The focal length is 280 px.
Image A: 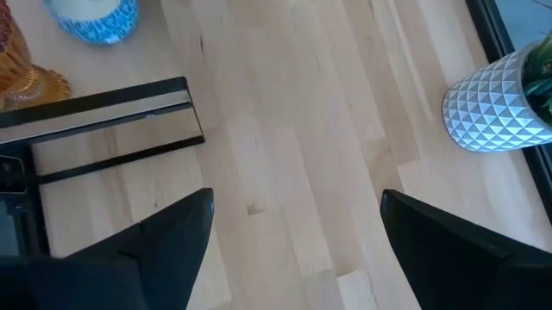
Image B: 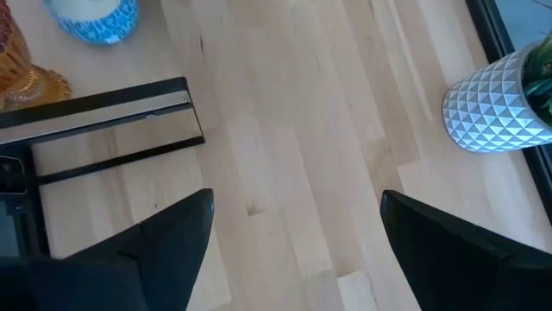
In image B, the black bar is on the left.
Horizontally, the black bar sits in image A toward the left.
